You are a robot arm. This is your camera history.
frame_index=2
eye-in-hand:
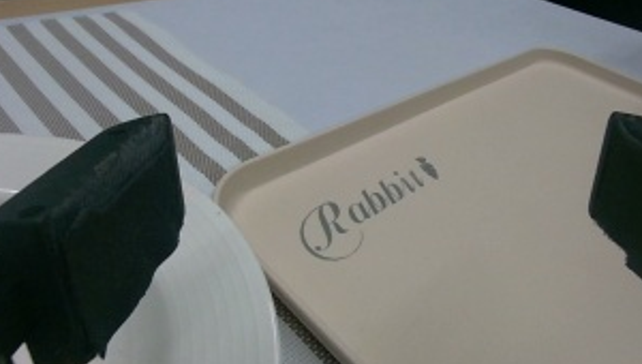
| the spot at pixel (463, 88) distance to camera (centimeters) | 35 |
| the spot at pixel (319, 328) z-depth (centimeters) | 17 |
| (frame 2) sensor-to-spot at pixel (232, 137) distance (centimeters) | 28 |
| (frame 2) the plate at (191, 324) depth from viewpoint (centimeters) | 15 |
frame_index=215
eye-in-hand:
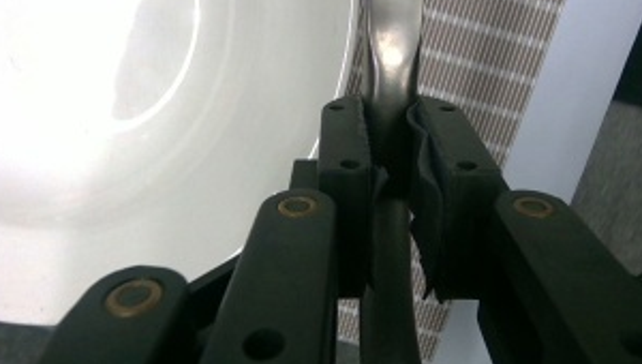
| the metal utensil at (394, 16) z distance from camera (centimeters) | 9 |
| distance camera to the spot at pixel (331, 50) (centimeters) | 13 |
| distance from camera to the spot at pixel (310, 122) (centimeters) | 14 |
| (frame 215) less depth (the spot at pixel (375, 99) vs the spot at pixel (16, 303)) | spot at pixel (375, 99) |
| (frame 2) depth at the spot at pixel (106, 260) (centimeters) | 7 |
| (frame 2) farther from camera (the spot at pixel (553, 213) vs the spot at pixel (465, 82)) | spot at pixel (465, 82) |
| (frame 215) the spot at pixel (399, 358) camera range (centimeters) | 9 |
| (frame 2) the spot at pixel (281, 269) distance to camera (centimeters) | 20 |
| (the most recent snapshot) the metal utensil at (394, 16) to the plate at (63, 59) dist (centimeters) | 13 |
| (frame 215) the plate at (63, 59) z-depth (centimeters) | 17 |
